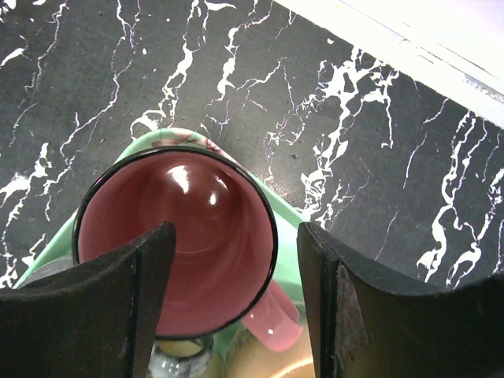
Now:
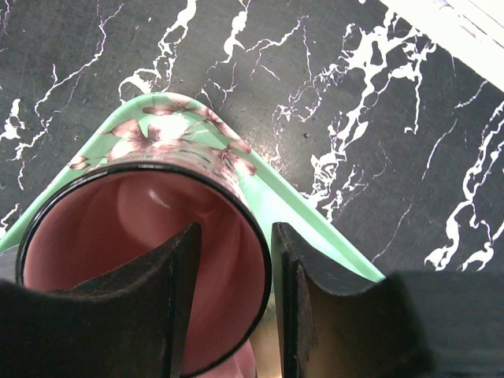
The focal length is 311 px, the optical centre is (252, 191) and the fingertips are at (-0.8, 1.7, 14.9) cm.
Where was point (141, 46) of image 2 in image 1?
[148, 92]
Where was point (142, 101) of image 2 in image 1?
[151, 136]
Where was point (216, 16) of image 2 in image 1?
[209, 64]
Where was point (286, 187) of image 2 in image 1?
[281, 203]
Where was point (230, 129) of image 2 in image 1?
[227, 155]
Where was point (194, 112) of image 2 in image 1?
[195, 143]
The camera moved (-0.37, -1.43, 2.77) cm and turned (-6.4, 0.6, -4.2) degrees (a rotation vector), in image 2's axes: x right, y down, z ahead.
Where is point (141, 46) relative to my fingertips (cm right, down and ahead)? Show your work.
In image 1: (148, 92)
Lens distortion: small
With the camera's turn undone = (148, 92) rotated by (6.4, -0.6, 4.2) degrees = (149, 44)
Parallax in x = 149 - 141 = 8 px, too small to triangulate
Depth by eye ~ 19.9 cm
Right of the camera ~ -7.2 cm
Down from the camera ~ -9.4 cm
From the fingertips = (right, down, depth) - fingertips = (-7.2, -9.4, 19.9) - (-0.8, 1.7, 14.9) = (-6.4, -11.1, 5.0) cm
If I closed now, would that point be between the fingertips? no
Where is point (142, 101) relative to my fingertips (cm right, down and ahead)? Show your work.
In image 1: (151, 136)
Lens distortion: small, but the shift is too small to rely on once the turn is undone
Depth by eye ~ 19.1 cm
Right of the camera = (x - centre x) * depth / focal length = (142 - 252) * 19.1 / 311 = -6.8 cm
Down from the camera = (y - centre y) * depth / focal length = (101 - 191) * 19.1 / 311 = -5.5 cm
From the fingertips = (right, down, depth) - fingertips = (-6.8, -5.5, 19.1) - (-0.8, 1.7, 14.9) = (-6.0, -7.2, 4.2) cm
If I closed now, would that point be between the fingertips? no
